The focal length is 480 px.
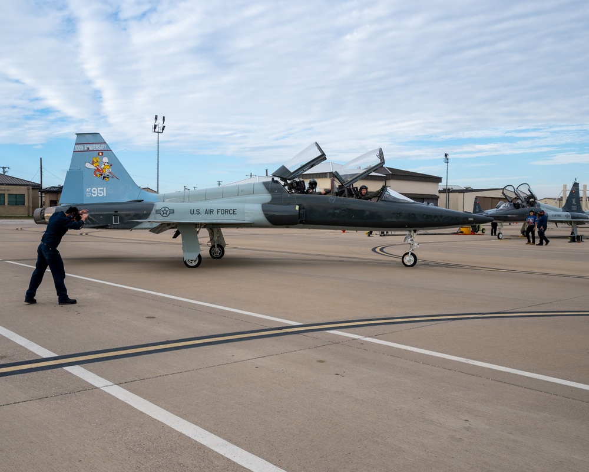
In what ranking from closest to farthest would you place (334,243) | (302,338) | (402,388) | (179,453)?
1. (179,453)
2. (402,388)
3. (302,338)
4. (334,243)

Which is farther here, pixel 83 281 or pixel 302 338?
pixel 83 281

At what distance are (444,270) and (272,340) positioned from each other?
898 cm

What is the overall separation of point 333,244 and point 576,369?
18182mm

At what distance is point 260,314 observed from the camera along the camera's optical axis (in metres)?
7.48

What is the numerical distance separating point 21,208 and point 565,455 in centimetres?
8880

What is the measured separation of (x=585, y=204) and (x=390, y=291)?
6344 centimetres

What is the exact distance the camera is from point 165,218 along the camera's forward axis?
13.3m

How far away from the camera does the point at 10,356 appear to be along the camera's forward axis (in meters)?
5.18

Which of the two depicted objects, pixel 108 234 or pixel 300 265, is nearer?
pixel 300 265

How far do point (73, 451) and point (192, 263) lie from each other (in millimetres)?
10129

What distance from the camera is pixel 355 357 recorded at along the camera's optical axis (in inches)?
209

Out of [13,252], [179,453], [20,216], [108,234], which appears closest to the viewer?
[179,453]

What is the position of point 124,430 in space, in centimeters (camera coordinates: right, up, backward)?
(-122, -140, -347)

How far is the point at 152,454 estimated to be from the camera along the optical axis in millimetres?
3170

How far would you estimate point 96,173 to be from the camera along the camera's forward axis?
14.7 meters

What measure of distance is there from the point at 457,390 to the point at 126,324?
4.48 meters

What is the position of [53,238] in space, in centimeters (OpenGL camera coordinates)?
(-403, -4, -811)

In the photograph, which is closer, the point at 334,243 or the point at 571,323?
the point at 571,323

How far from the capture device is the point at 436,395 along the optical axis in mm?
4203

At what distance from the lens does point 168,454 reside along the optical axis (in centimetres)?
317

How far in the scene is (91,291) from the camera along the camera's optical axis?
31.2 feet

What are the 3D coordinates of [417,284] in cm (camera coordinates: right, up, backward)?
(280, -109, -1098)
